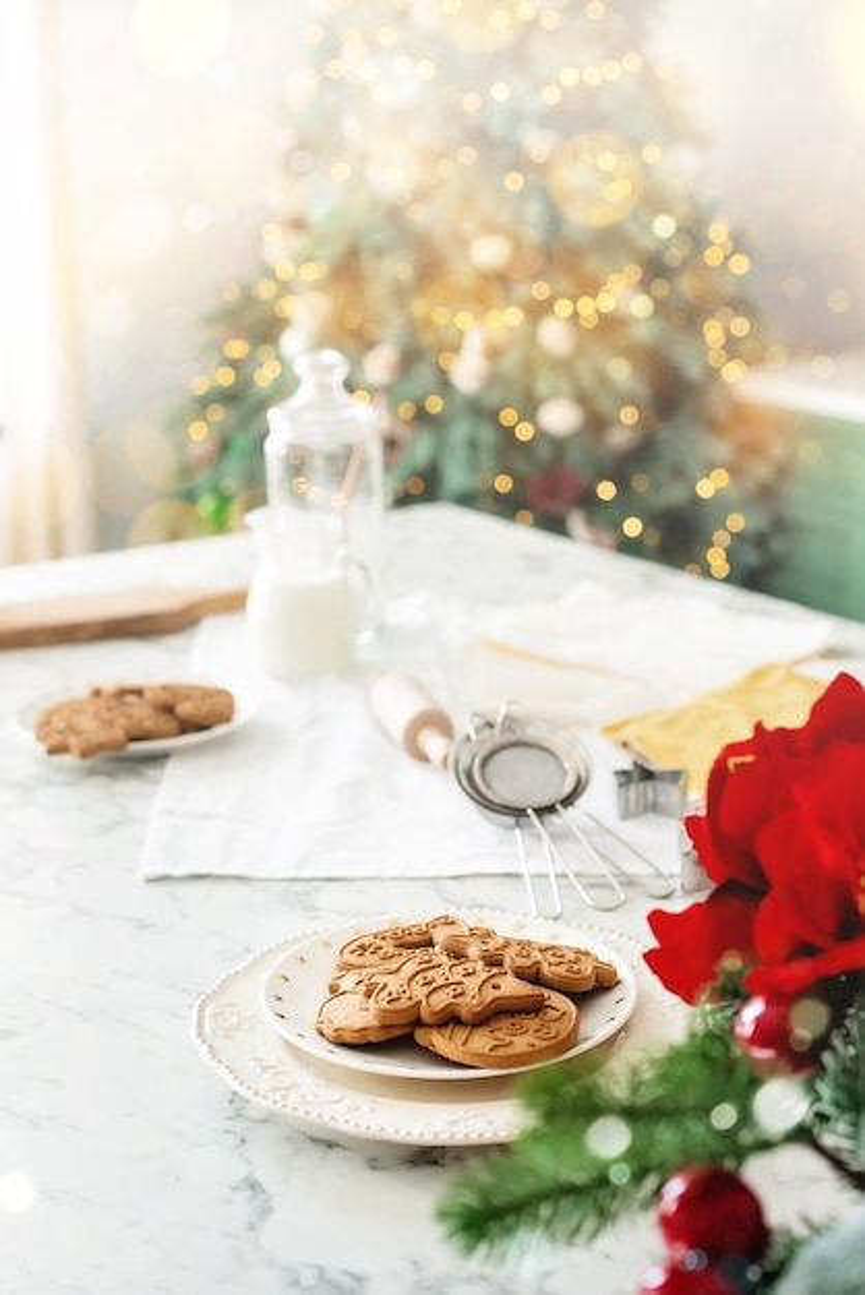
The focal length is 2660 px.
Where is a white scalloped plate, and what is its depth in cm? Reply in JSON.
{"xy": [388, 1097], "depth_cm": 142.2}
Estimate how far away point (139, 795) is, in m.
1.93
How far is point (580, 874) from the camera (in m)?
1.76
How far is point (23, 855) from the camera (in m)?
1.80
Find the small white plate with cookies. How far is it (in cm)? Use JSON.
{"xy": [452, 1002], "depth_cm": 143.0}
